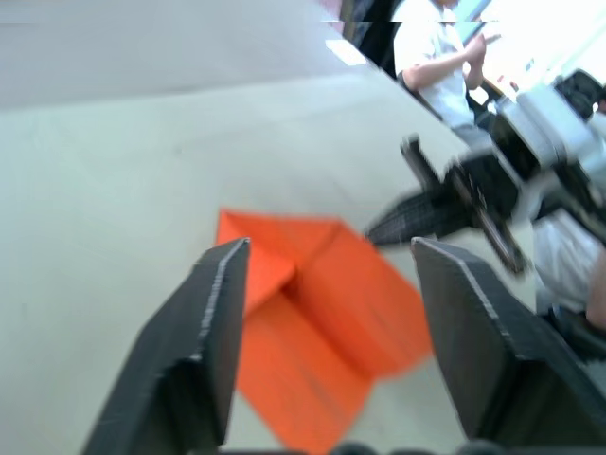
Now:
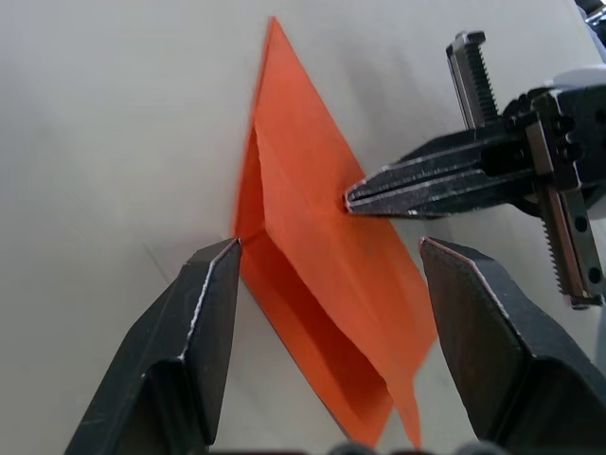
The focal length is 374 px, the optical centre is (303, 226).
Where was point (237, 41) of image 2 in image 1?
[198, 209]
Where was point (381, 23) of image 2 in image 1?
[296, 176]
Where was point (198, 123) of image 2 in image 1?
[179, 260]
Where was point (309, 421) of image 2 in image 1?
[272, 436]
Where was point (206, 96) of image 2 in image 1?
[182, 244]
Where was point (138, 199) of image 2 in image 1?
[147, 308]
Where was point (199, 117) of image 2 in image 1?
[179, 256]
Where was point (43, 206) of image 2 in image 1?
[95, 317]
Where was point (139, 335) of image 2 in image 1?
on the gripper
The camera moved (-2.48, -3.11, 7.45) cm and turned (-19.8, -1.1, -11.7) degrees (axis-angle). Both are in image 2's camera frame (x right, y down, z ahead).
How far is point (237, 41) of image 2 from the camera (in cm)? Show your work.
Same point in image 1: (198, 209)
Lens distortion: small
With the camera's turn undone = (198, 209) rotated by (19.8, 1.1, 11.7) degrees = (217, 50)
Disparity in x = 217 - 237 = -20 px
Pixels from centre = 217 - 303 = -86 px
Depth = (focal length * move right - pixels from centre * move ahead) / disparity = (374 * (-2.48) - (-86) * 7.45) / (-20) = (-927.52 - (-640.7)) / (-20) = -286.82 / (-20) = 14.3 cm
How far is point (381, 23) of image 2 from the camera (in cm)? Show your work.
Same point in image 1: (296, 176)
Lens distortion: small
With the camera's turn undone = (296, 176) rotated by (19.8, 1.1, 11.7) degrees = (329, 33)
Disparity in x = 329 - 381 = -52 px
Pixels from centre = 329 - 303 = 26 px
Depth = (focal length * move right - pixels from centre * move ahead) / disparity = (374 * (-2.48) - 26 * 7.45) / (-52) = (-927.52 - 193.7) / (-52) = -1121.22 / (-52) = 21.6 cm
